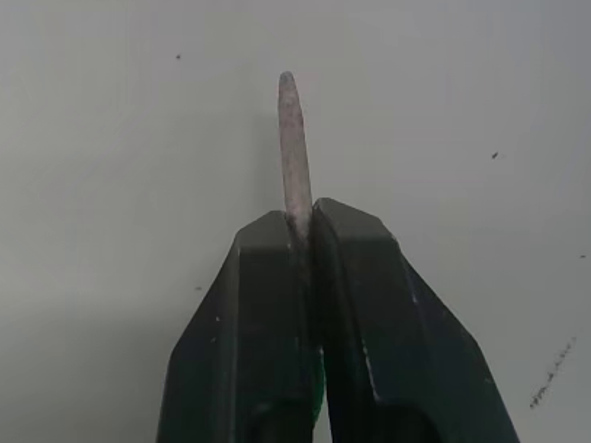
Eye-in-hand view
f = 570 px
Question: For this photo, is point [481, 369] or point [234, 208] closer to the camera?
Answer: Point [481, 369]

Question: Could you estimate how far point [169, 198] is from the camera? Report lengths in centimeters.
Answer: ~11.1 centimetres

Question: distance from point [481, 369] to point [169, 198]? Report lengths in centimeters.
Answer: ~6.7 centimetres

